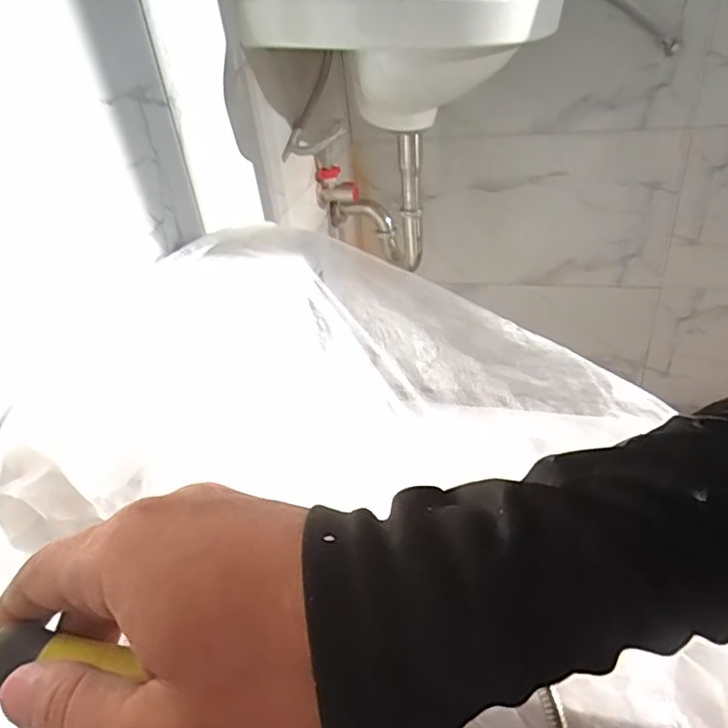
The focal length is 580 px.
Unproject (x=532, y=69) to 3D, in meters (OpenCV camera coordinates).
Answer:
(0.295, -0.514, 1.011)

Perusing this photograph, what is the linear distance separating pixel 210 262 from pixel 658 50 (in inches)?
31.19

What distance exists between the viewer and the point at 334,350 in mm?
549

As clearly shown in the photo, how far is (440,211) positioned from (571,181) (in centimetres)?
25.7

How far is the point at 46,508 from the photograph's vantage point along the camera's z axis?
35.3 cm

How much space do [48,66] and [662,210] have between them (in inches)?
38.93

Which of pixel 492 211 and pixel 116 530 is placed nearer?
pixel 116 530

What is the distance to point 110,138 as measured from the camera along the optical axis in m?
0.474

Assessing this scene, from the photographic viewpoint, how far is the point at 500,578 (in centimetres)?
13.5

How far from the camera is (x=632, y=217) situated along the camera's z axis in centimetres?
106.8

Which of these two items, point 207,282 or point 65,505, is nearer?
point 65,505

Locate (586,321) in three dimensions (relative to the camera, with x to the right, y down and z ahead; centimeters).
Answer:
(46.6, -8.9, 121.1)

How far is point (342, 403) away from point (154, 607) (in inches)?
16.31

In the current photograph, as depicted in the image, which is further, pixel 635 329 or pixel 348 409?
pixel 635 329

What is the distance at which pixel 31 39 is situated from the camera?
413 mm

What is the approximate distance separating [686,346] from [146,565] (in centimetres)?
124.8

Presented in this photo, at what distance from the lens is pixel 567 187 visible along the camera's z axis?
3.540ft

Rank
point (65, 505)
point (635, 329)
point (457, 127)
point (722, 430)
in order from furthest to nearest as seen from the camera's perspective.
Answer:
point (635, 329) > point (457, 127) > point (65, 505) > point (722, 430)

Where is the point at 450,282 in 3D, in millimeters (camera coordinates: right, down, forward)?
(191, -179, 1273)

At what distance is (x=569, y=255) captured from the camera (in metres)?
1.156

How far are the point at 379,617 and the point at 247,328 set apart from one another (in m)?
0.424

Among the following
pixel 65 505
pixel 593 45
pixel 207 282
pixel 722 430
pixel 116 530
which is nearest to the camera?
pixel 116 530

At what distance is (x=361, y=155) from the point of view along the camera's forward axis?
111.1cm
